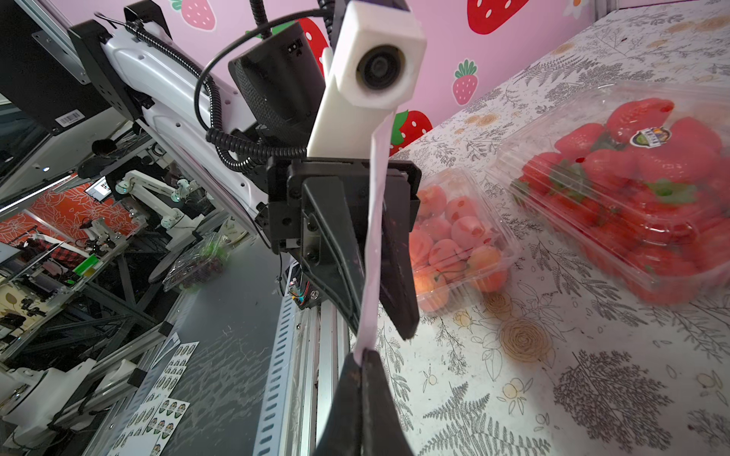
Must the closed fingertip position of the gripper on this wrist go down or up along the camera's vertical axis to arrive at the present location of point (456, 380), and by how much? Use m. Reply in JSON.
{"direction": "down", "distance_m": 0.086}

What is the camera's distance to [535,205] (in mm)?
273

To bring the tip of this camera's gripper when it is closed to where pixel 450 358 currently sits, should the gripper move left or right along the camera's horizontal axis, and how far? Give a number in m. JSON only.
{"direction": "right", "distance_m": 0.089}

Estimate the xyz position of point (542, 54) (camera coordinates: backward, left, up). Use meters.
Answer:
(-0.644, -0.460, 0.397)

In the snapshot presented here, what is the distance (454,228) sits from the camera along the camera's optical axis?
0.955 feet

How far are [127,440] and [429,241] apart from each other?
0.594m

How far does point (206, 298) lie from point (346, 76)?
71.2 cm

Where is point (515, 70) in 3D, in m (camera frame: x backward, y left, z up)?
(-0.653, -0.396, 0.366)

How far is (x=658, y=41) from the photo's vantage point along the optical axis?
409 mm

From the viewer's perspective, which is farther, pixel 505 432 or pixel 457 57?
pixel 457 57

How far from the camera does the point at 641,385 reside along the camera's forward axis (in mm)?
178

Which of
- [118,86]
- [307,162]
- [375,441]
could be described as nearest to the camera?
[375,441]

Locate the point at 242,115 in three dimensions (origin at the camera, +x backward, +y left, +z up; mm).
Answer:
(-310, 143, 122)

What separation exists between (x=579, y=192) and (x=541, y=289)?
9.2 centimetres

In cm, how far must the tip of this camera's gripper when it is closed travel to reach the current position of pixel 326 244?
6.6

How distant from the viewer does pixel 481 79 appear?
657 millimetres

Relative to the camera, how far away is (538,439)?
18.6 centimetres

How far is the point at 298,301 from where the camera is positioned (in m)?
0.426

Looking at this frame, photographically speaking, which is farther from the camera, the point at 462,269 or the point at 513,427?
the point at 462,269

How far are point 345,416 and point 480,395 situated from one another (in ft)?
0.693

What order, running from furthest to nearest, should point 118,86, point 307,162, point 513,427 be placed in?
point 118,86
point 513,427
point 307,162

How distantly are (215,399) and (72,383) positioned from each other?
610 millimetres

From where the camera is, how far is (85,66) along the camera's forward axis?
31.1cm

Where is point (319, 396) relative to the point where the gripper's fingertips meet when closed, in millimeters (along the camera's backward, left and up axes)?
(-209, 49, -142)

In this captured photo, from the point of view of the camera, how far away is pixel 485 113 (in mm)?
549

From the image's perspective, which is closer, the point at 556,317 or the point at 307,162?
the point at 307,162

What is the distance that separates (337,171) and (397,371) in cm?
22.2
